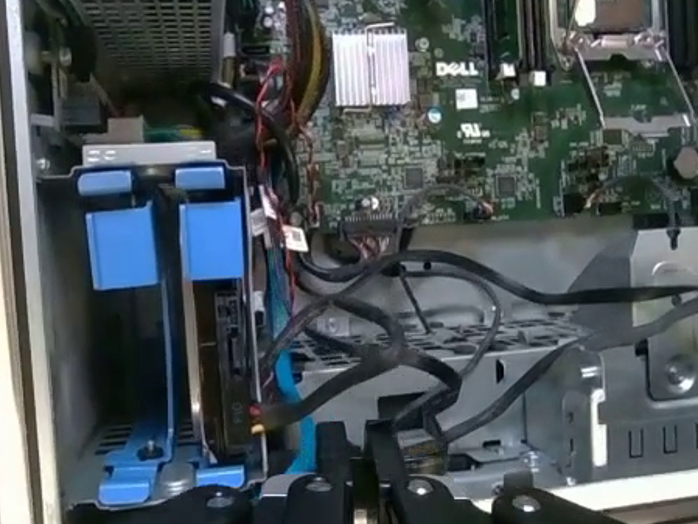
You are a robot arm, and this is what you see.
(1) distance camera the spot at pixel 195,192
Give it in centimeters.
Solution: 20.8 cm
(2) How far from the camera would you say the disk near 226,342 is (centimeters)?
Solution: 21.4 cm
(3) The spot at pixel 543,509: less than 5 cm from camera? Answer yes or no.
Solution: no
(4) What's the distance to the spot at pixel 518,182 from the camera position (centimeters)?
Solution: 38.5 cm
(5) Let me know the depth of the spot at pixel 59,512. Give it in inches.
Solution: 7.4 in
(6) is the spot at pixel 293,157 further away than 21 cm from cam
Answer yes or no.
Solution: yes
